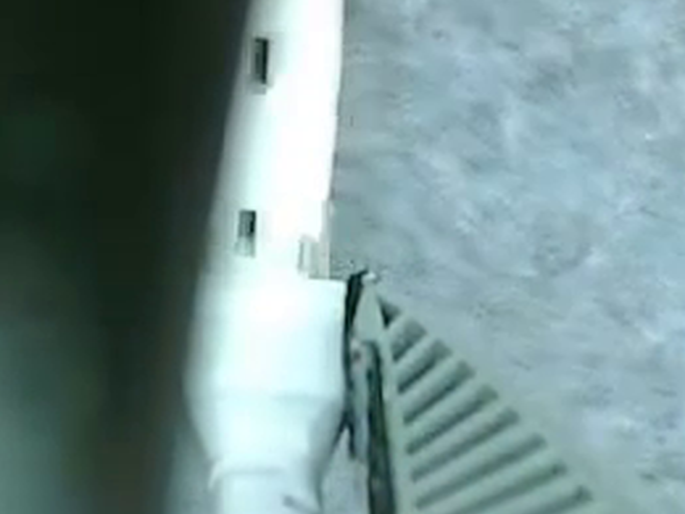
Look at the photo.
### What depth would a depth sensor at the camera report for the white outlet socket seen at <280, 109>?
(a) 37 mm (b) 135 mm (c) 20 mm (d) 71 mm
b

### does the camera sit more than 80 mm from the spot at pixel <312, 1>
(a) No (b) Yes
b

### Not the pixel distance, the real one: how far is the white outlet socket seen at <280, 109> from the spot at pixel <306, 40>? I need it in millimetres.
9 mm

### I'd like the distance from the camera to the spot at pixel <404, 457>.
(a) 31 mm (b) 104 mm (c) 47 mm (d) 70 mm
b

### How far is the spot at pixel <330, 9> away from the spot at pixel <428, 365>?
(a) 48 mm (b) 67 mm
a

